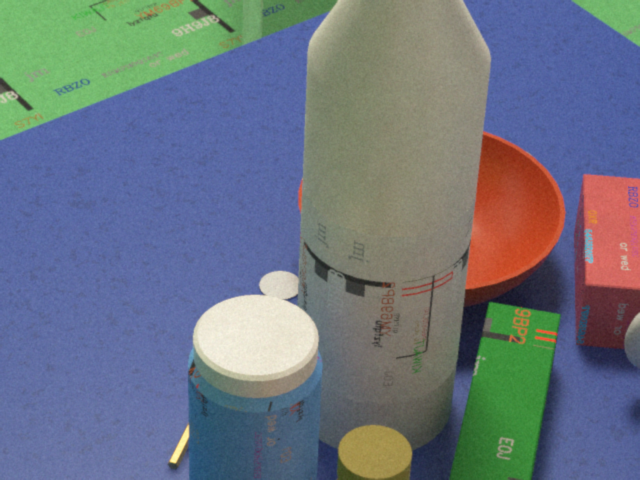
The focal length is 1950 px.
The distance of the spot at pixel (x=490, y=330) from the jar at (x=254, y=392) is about 21 cm.
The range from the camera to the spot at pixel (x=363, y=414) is 103 cm.
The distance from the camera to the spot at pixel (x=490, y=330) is 107 cm.
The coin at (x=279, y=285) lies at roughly 115 cm from the camera.
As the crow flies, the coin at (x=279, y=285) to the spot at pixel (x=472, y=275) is 12 cm.
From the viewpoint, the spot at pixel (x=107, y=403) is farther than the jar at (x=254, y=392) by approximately 16 cm.
